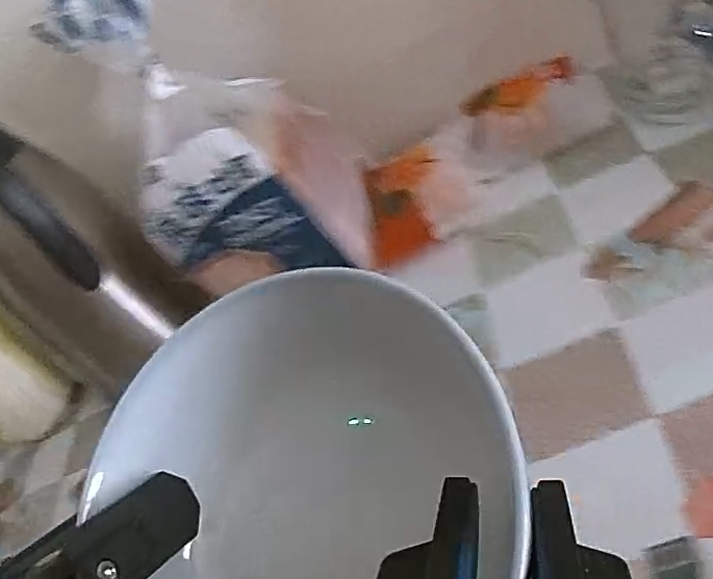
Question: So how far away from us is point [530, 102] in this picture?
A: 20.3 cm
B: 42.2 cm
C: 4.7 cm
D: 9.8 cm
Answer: B

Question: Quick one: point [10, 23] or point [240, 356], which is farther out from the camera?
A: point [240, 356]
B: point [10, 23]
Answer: B

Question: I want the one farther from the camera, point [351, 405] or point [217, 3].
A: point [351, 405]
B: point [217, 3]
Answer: B

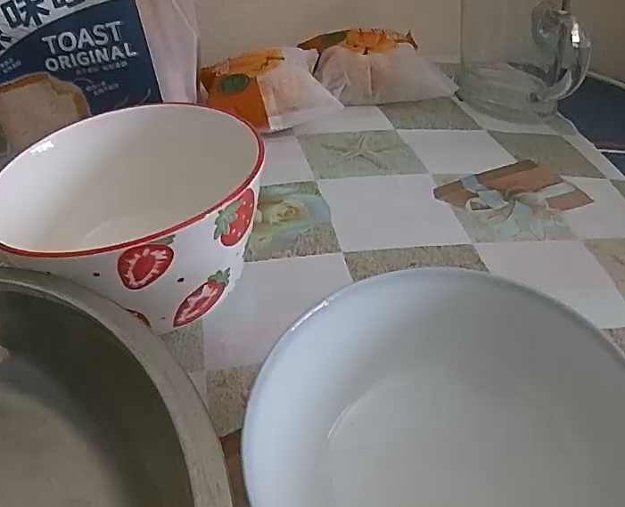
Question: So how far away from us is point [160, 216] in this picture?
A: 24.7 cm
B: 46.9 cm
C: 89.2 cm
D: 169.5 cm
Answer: A

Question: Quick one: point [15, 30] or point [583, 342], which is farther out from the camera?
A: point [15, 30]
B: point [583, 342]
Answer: A

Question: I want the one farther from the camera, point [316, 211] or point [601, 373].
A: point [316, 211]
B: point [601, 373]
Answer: A

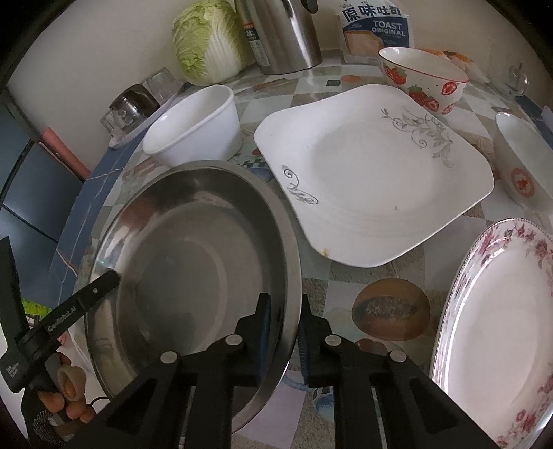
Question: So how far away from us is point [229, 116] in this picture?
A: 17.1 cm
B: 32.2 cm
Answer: A

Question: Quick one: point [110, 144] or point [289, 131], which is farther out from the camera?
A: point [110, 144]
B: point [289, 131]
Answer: A

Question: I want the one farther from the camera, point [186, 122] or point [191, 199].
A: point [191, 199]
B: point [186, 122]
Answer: B

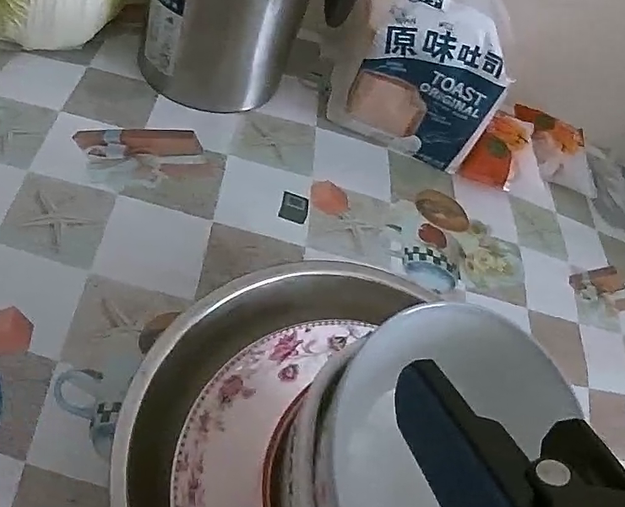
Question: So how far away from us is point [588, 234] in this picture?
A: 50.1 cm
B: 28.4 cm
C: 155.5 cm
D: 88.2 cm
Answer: A

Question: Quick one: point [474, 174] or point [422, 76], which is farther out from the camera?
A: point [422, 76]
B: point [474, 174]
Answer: B

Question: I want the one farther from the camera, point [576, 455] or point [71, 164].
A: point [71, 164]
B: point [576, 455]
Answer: A

